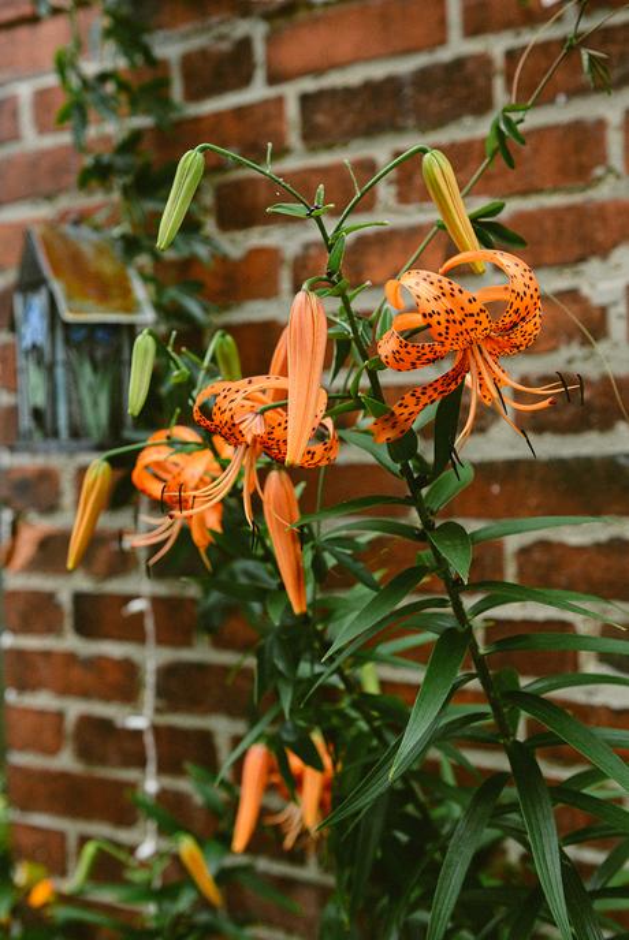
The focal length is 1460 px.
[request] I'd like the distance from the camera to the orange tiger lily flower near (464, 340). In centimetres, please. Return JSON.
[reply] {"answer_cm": 64.9}
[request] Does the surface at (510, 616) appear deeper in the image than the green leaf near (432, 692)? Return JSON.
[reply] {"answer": true}
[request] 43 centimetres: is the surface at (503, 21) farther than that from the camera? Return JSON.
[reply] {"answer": true}
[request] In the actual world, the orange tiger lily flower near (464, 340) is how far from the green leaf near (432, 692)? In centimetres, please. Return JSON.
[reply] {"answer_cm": 15.8}
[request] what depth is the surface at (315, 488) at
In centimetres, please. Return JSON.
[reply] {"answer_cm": 97.5}
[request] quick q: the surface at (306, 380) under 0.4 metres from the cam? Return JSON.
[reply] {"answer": false}
